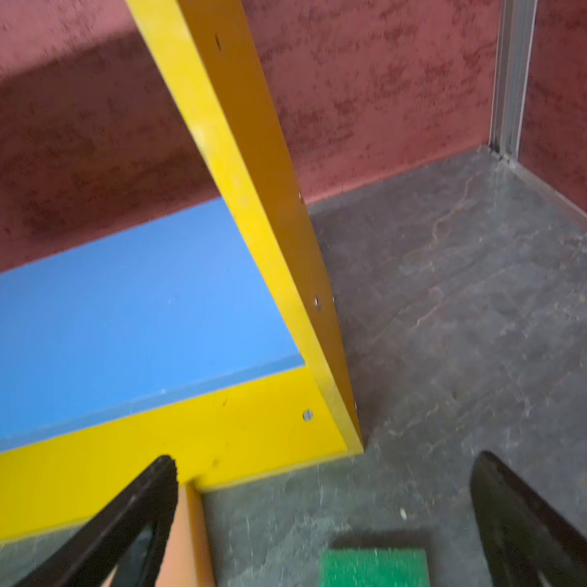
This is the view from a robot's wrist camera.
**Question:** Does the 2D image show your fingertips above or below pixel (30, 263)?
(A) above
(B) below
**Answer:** (B)

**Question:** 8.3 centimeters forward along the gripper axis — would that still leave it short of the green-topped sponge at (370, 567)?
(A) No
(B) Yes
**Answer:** (A)

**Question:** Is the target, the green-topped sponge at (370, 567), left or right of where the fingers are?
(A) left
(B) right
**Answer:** (B)

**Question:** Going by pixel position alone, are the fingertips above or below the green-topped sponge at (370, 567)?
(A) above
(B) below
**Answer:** (A)

